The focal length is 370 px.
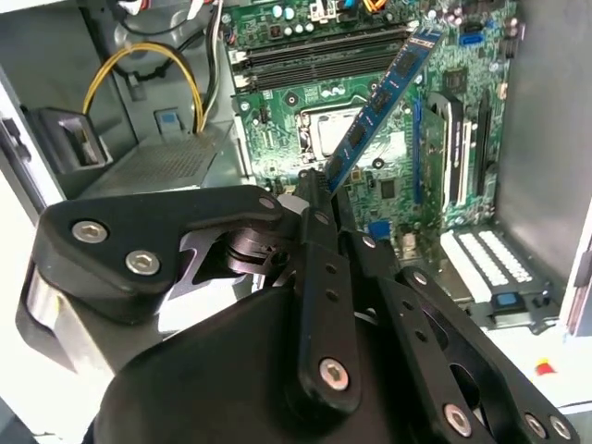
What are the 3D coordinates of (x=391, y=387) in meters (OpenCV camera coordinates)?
(0.021, 0.036, 0.078)

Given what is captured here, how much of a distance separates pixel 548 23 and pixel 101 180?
0.342m

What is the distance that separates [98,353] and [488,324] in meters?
0.292

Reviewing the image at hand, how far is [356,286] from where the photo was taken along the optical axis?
0.363 feet

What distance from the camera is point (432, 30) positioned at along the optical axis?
146 mm

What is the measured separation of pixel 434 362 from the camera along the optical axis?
7.9 cm

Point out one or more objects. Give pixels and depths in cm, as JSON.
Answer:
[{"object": "ram", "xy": [384, 93], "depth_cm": 15.8}]

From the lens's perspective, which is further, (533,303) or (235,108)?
(235,108)

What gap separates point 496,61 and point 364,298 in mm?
306

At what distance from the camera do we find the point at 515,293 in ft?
0.944

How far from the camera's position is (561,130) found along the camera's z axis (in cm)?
26.8

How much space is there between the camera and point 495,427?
84 millimetres

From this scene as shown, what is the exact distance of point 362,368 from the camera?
3.13 inches

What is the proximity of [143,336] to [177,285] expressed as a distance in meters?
0.022

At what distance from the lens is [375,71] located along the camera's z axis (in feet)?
1.050

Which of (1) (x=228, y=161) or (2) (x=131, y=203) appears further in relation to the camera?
(1) (x=228, y=161)

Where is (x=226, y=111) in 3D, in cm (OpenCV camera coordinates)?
(-6.5, -10.2, 34.8)

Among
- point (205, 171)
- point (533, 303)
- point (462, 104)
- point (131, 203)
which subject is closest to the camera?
point (131, 203)
